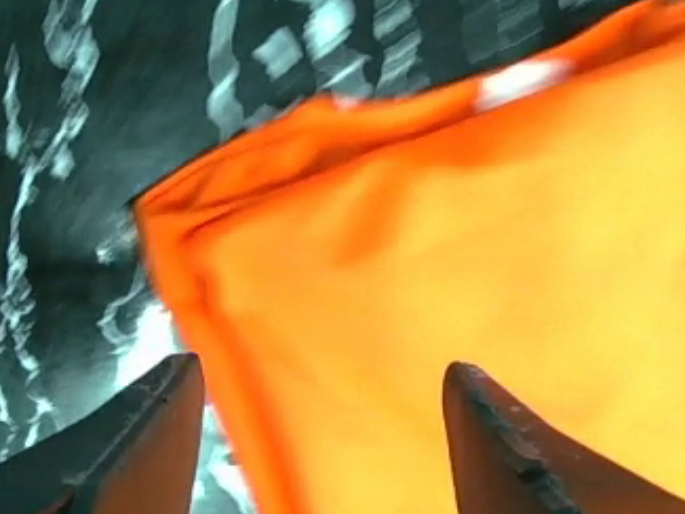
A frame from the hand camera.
Estimate the camera's range to the point at column 154, row 420.
1. 7.8in 2. 4.4in
2

Estimate the camera's range to the point at column 262, row 289.
1. 9.4in 2. 4.3in 3. 20.2in
1

Estimate the camera's range to the point at column 403, row 382.
1. 10.0in 2. 15.9in
1

Estimate the camera's range to the point at column 445, row 74.
1. 22.7in 2. 11.2in
2

Estimate the camera's range to the point at column 473, row 106.
1. 23.1in 2. 10.9in
2

Estimate the camera's range to the point at column 106, row 310.
1. 9.4in 2. 13.3in
1

Give the 3D distance separating the point at column 262, row 289 and the point at column 154, row 420.
1. 2.3in 2. 10.7in 3. 4.9in
3

